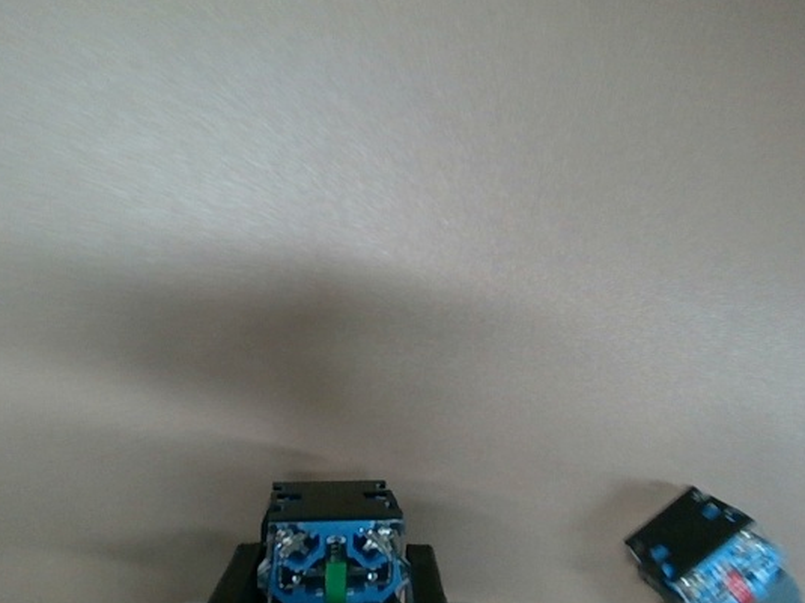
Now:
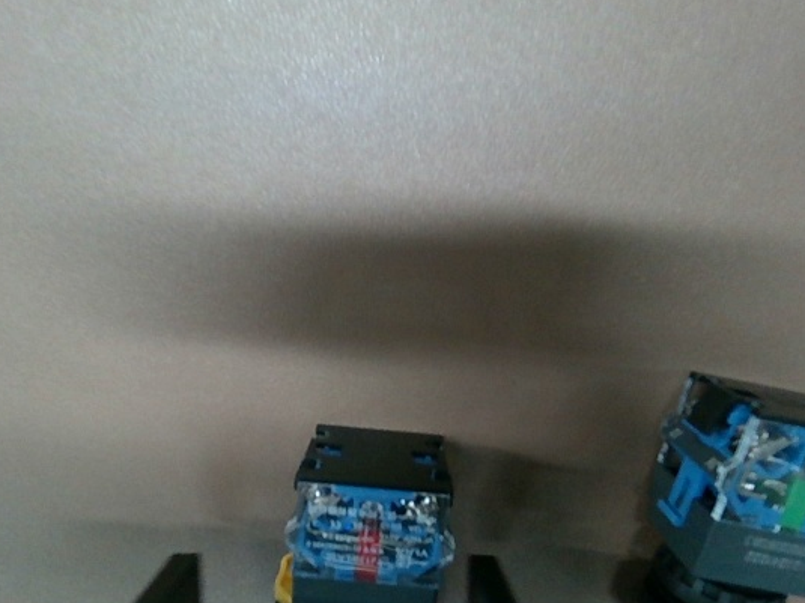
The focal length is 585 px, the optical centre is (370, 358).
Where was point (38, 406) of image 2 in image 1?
out of view
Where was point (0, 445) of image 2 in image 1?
out of view
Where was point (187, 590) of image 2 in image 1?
on the gripper
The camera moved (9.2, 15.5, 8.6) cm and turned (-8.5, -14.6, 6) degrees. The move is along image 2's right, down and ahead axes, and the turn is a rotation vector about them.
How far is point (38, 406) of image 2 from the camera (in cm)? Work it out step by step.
In image 1: out of view, so can't triangulate
Estimated depth ≈ 14.9 cm
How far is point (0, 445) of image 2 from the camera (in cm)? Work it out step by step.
In image 1: out of view, so can't triangulate
Estimated depth ≈ 15.3 cm
